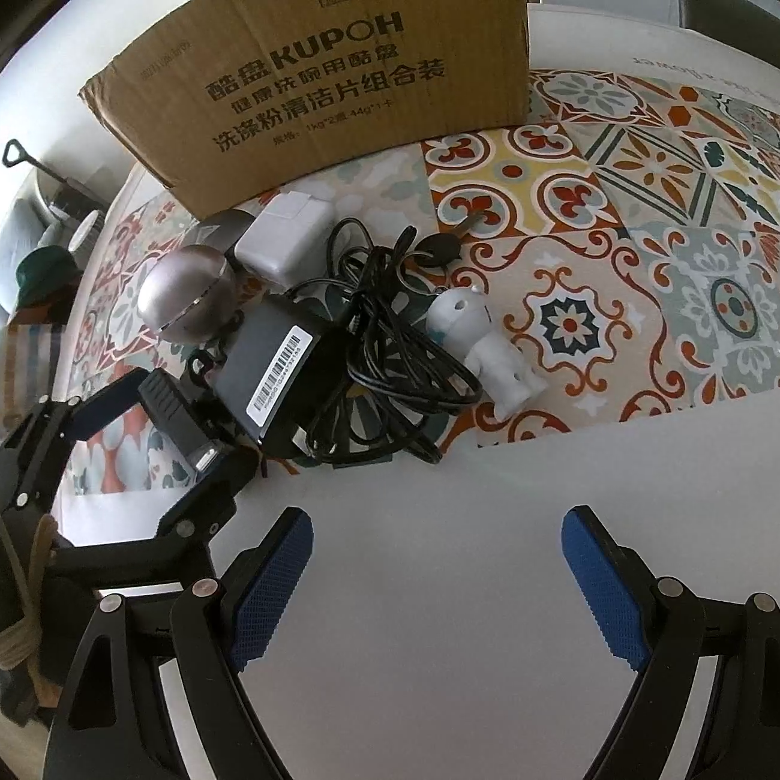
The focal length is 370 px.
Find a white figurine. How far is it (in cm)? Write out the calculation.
Position in the image: (459, 320)
Edge pixels: (441, 294), (527, 403)
Apparent span = sqrt((527 - 441)**2 + (403 - 294)**2) = 139 px
Actual span ~ 4.6 cm
Distance = focal length * actual span / apparent span = 370 * 4.6 / 139 = 12.2 cm
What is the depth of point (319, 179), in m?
0.185
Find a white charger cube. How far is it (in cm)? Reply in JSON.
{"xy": [286, 239], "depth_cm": 14.0}
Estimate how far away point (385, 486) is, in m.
0.137
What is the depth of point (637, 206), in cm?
14.8
